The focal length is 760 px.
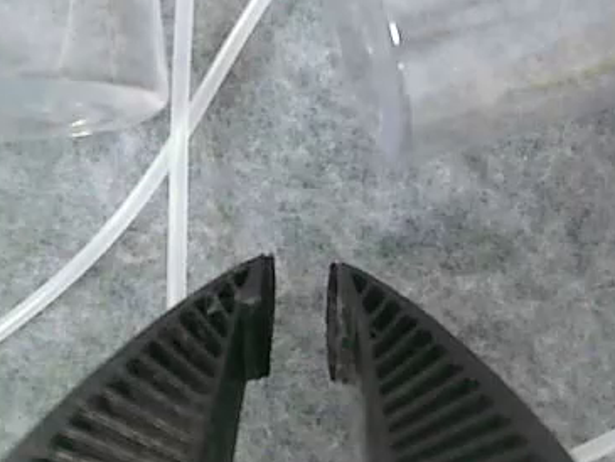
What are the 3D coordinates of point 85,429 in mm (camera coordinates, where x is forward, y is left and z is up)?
(99, 27, -24)

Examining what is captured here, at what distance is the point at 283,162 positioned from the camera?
0.17m

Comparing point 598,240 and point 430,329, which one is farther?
point 598,240

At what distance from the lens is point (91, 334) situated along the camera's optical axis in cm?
16.3

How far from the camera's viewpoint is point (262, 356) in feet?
0.43

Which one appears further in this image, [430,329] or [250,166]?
[250,166]

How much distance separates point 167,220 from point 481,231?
0.223 ft

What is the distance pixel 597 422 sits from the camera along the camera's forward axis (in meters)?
0.17

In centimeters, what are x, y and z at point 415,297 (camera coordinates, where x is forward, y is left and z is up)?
(16.7, -2.4, -1.5)

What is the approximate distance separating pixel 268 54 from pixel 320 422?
0.262 ft

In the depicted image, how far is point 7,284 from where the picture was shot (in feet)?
0.53

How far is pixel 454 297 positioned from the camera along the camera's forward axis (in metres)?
0.17

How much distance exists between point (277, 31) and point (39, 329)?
80 mm

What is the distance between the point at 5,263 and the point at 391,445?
10.1 cm

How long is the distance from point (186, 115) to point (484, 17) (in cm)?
6.6

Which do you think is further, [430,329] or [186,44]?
[186,44]

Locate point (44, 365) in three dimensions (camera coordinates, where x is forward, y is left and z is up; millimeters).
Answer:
(162, 53, -27)

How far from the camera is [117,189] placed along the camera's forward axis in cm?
16.3

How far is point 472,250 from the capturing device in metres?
0.17

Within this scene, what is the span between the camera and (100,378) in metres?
0.11
